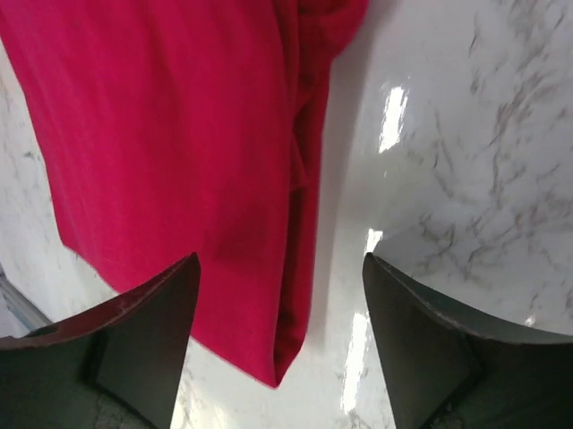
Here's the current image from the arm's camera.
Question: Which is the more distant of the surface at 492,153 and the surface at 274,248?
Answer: The surface at 274,248

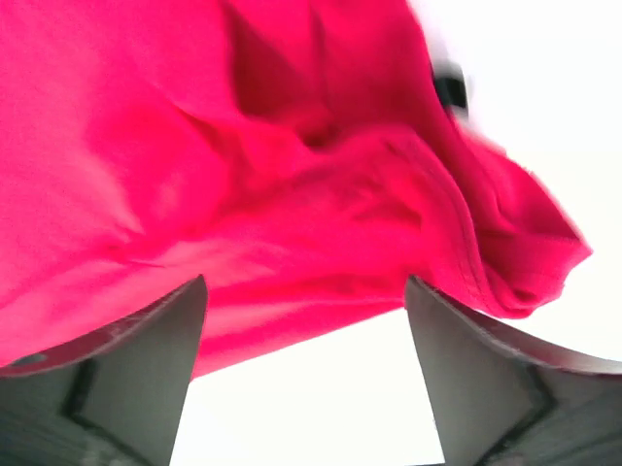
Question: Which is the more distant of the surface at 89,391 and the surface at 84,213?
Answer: The surface at 84,213

